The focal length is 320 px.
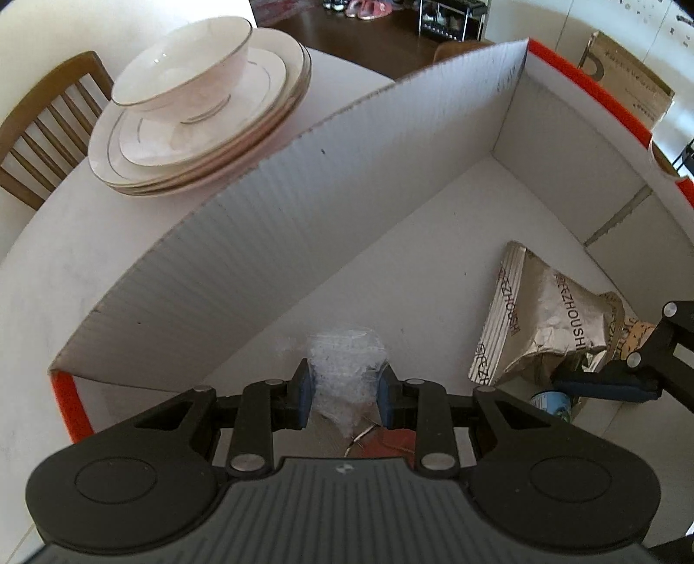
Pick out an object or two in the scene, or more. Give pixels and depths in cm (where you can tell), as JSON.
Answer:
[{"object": "white cardboard box", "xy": [278, 226], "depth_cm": 11.7}, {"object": "cardboard carton", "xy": [629, 87]}, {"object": "crumpled clear plastic bag", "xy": [345, 373]}, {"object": "bowl", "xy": [195, 100], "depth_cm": 16.9}, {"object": "wooden chair", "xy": [48, 126]}]

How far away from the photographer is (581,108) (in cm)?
11.4

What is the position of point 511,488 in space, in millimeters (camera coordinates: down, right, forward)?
(39, 31, 45)

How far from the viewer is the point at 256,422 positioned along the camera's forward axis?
0.07m

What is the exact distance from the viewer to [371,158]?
0.12 m

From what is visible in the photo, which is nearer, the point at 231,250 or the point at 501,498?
the point at 501,498

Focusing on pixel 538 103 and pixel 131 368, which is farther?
pixel 538 103

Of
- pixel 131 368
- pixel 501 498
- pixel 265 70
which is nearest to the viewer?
pixel 501 498

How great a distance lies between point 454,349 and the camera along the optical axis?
15.7cm

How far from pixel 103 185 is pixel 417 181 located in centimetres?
28.2

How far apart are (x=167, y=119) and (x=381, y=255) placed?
174mm

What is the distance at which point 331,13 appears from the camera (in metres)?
1.57

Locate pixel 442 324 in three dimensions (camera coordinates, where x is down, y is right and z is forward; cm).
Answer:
(2.1, 5.0, 16.1)

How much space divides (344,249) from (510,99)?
13.8 centimetres

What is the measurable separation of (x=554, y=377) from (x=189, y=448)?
0.16 meters

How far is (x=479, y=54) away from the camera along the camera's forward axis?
4.13 inches

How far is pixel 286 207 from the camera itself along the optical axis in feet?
0.37

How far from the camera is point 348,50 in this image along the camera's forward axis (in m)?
1.37
